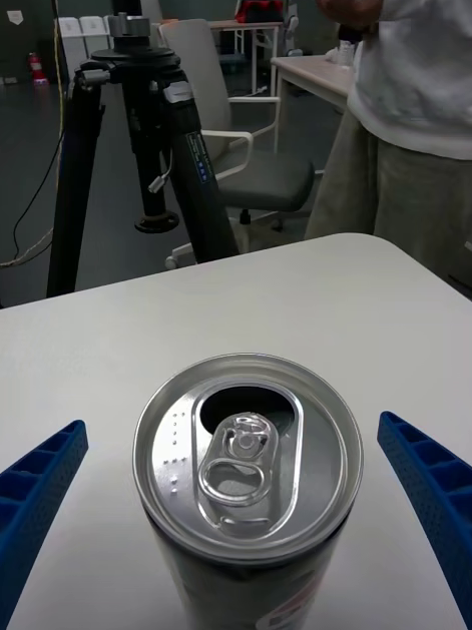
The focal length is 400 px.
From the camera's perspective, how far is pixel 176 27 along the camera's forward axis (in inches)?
53.43

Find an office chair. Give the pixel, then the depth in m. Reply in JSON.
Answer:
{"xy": [246, 162], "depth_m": 1.385}

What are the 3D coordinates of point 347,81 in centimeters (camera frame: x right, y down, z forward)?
(41.1, -86.4, 144.5)

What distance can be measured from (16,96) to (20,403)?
595.1 centimetres

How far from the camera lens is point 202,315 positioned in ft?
0.929

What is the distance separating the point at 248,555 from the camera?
7.4 centimetres

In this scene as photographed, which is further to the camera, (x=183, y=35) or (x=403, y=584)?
(x=183, y=35)

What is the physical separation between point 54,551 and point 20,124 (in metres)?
4.658

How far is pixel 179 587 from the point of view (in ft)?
0.337

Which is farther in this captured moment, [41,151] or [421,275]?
[41,151]

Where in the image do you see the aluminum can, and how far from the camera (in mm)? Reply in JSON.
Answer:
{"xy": [250, 474], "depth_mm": 86}

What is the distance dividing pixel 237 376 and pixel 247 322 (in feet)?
0.554

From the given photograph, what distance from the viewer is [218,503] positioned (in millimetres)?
81

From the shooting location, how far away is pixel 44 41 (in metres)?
5.111

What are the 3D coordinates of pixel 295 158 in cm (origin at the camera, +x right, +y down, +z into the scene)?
(25.2, -66.6, 167.3)

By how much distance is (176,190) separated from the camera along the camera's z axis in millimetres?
506

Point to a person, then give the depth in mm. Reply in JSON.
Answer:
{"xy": [415, 124], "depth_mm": 759}

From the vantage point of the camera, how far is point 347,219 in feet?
3.297

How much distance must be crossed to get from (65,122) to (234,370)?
1.574 ft

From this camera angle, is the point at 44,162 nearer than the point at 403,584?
No

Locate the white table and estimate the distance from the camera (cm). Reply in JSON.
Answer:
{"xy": [295, 302], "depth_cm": 29.2}
